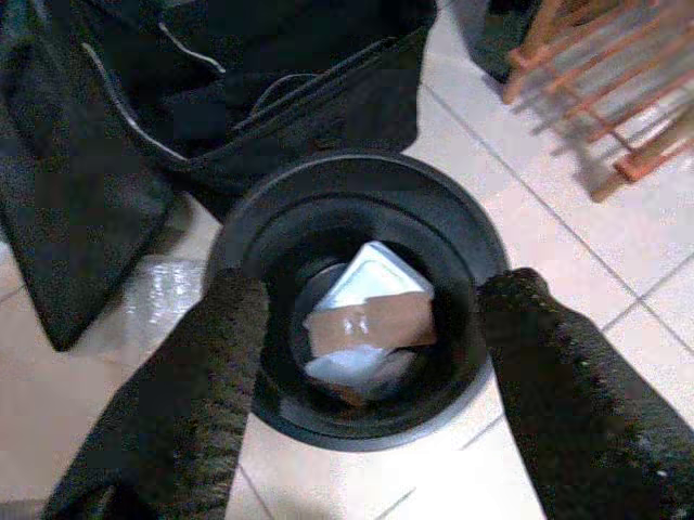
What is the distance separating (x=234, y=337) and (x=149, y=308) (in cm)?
56.2

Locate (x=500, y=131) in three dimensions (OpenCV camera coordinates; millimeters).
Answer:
(233, -187, 663)

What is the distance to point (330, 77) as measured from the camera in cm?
41.8

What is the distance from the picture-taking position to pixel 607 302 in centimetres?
57.8

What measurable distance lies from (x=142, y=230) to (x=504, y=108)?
21.38 inches

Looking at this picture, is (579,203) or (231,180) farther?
(579,203)

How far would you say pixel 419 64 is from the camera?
49.0 cm

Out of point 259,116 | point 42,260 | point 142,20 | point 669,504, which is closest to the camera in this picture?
point 669,504

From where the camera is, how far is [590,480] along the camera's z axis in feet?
0.199

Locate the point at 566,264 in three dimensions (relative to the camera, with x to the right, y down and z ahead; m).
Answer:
(0.301, 0.014, 0.598)

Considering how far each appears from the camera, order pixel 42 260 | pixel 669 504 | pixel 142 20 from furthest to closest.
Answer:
pixel 42 260 > pixel 142 20 > pixel 669 504

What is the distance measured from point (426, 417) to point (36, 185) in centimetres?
60.8

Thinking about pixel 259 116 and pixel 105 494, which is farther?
pixel 259 116

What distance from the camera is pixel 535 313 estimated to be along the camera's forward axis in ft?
0.256

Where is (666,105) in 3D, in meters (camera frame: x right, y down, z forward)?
(0.466, -0.218, 0.637)

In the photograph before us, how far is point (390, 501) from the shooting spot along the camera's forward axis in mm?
510

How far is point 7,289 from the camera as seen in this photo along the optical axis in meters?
0.621

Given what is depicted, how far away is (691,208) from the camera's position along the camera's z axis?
0.605m

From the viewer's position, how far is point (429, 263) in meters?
0.478

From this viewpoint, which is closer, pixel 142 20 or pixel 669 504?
pixel 669 504

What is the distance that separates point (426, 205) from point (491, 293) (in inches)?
12.10

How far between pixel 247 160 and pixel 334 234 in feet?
0.451

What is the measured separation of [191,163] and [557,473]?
0.405 metres
